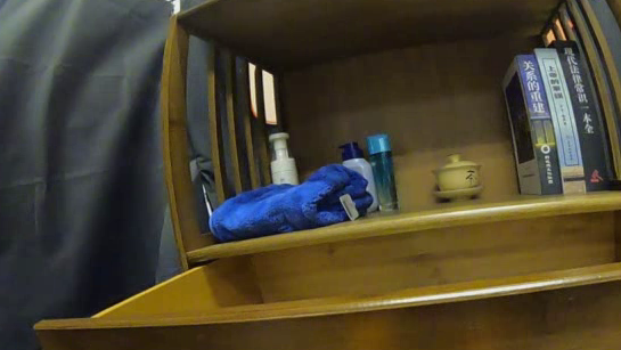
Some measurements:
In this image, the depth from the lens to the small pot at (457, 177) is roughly fifty-eight centimetres.
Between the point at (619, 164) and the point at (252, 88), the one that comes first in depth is the point at (619, 164).
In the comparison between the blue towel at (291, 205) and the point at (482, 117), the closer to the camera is the blue towel at (291, 205).
